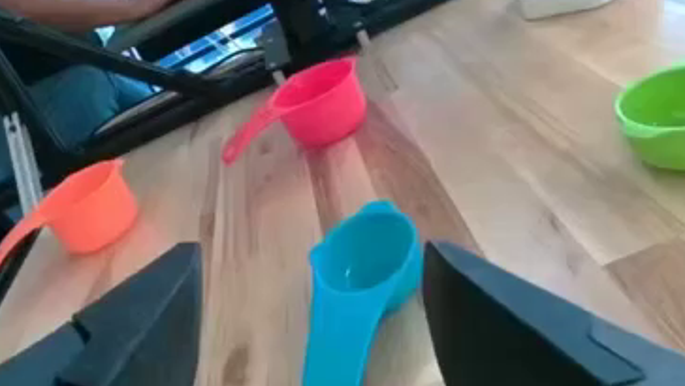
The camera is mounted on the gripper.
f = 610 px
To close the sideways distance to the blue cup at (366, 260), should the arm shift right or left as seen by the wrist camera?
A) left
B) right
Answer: B)
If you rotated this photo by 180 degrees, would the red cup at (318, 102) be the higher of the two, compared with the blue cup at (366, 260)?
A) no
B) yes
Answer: A)
